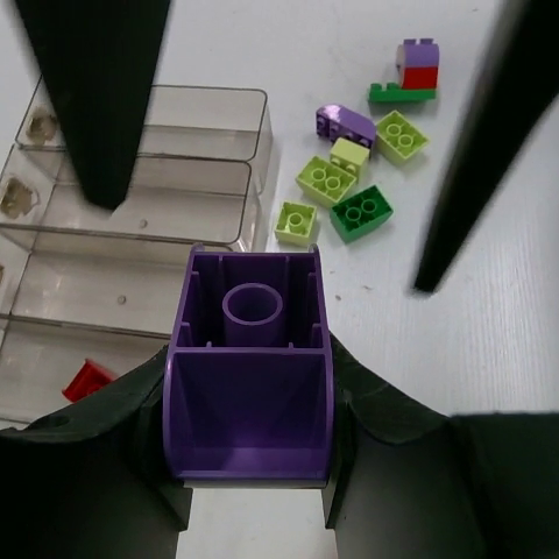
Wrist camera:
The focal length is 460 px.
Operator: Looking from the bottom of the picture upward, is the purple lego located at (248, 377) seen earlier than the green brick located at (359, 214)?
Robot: yes
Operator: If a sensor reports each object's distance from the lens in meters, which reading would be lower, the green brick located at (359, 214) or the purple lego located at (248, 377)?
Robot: the purple lego
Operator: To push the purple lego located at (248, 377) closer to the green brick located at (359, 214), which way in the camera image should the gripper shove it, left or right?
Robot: right
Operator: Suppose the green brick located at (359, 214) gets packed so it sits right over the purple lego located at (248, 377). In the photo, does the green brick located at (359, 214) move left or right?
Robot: left
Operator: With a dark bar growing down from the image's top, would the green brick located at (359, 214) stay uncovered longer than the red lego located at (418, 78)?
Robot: yes
